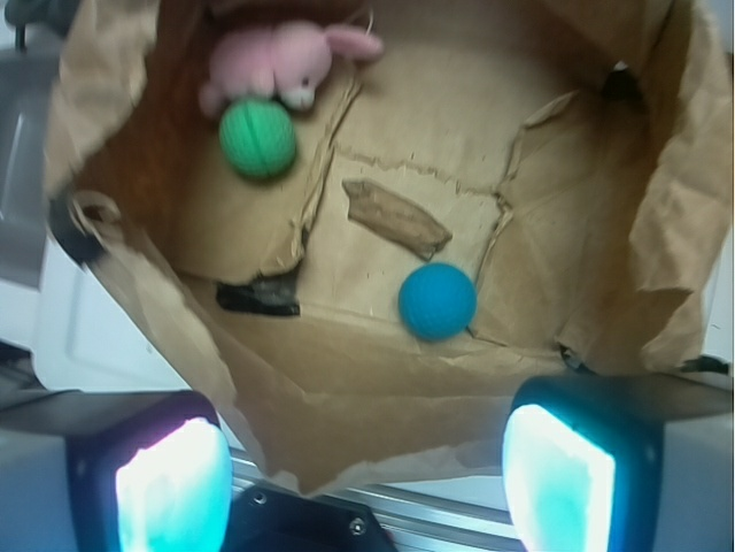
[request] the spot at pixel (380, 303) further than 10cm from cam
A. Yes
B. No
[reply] A
